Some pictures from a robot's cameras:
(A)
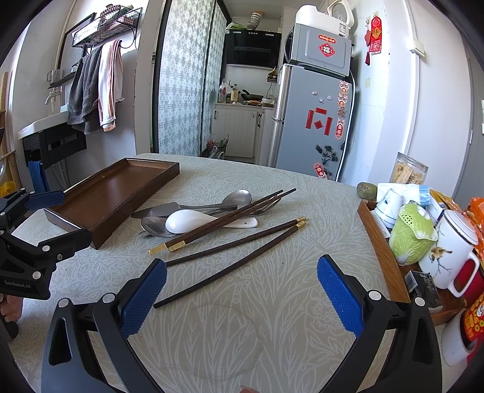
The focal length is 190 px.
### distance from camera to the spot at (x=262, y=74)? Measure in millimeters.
2099mm

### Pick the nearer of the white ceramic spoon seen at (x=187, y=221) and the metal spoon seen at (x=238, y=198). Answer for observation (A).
the white ceramic spoon

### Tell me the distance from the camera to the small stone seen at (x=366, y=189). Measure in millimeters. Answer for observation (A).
391mm

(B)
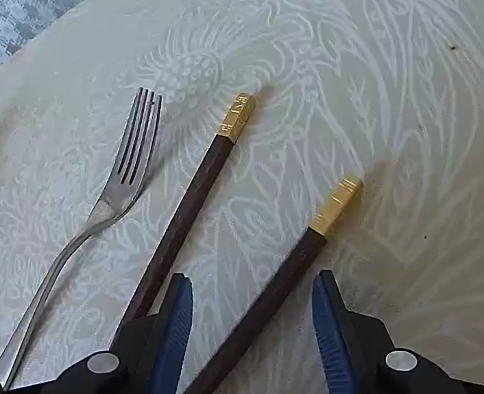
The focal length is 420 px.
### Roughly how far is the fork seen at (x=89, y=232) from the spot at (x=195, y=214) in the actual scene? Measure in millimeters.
62mm

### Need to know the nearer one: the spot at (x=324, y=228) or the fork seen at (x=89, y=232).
the spot at (x=324, y=228)

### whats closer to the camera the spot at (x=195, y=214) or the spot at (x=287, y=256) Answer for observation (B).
the spot at (x=287, y=256)

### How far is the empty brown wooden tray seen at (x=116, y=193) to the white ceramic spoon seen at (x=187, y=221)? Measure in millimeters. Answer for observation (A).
190mm

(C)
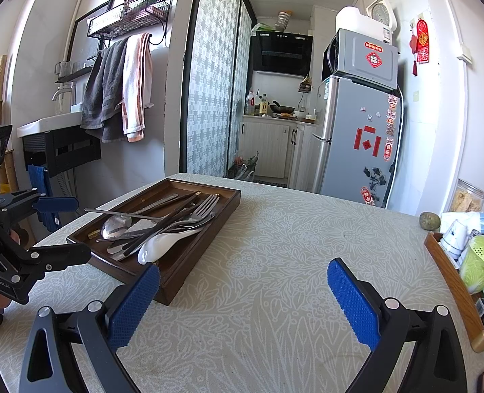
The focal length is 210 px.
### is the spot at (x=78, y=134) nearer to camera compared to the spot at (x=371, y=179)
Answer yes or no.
yes

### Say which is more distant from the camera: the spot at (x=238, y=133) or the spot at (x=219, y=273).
the spot at (x=238, y=133)

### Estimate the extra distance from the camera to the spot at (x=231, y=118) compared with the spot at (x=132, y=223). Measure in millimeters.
1587mm

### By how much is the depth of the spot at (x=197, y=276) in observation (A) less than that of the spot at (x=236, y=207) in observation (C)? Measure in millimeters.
220mm

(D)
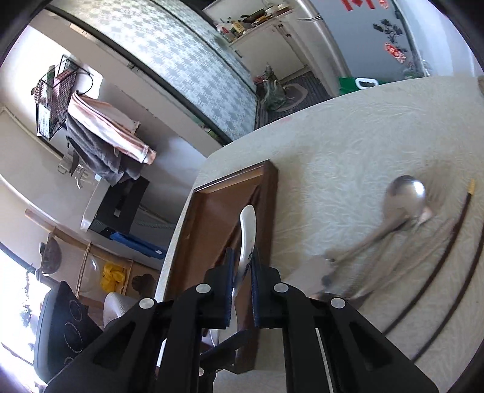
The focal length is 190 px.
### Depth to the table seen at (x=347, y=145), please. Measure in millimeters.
215mm

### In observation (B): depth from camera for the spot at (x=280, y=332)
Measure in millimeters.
132mm

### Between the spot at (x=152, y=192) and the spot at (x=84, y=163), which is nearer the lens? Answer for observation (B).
the spot at (x=152, y=192)

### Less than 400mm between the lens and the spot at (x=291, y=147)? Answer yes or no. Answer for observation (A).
no

